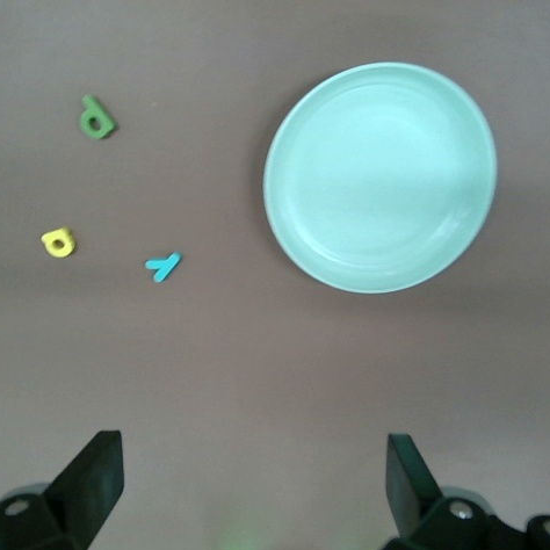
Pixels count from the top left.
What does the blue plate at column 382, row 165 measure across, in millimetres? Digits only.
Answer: 197
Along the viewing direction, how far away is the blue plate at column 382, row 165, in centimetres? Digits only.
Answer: 40.0
